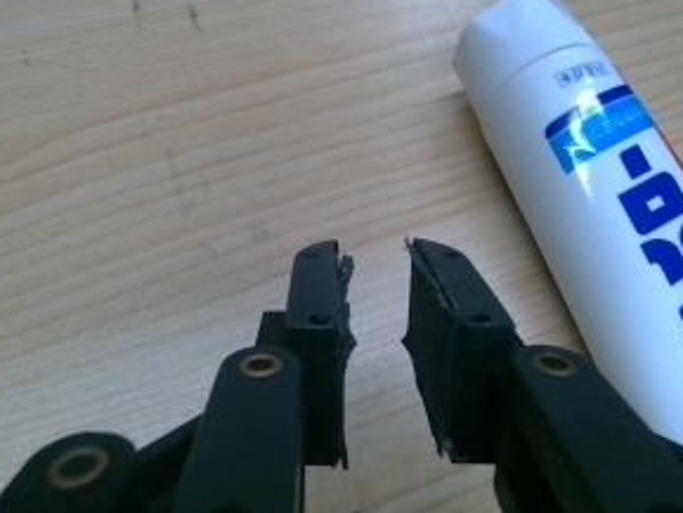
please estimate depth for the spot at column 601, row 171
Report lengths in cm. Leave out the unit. 13.3
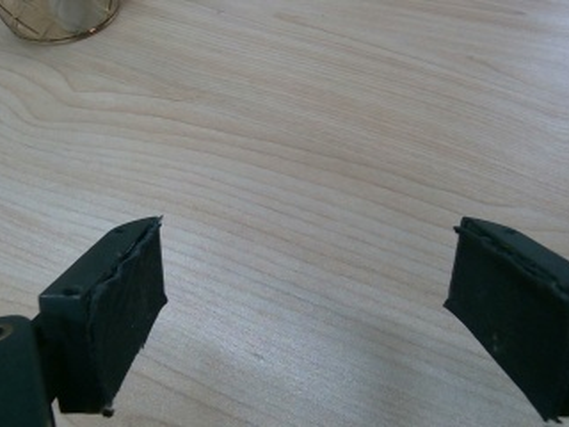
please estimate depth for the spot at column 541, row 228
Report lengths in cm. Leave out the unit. 15.6
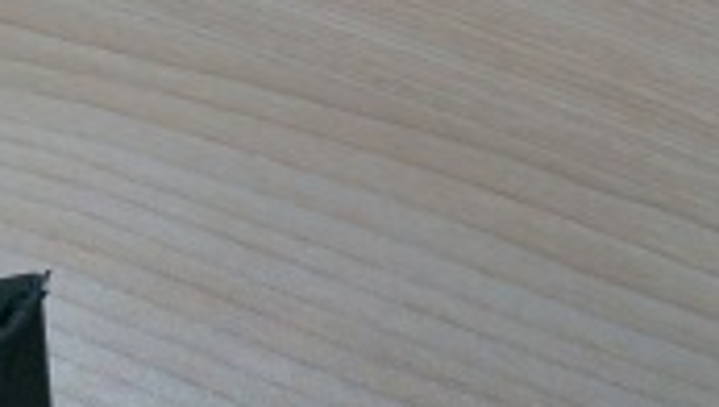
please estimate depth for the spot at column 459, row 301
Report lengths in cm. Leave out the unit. 15.4
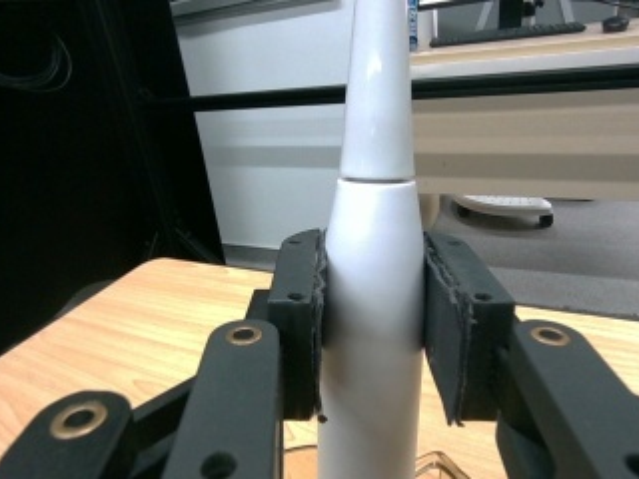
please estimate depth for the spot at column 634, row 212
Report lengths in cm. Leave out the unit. 164.2
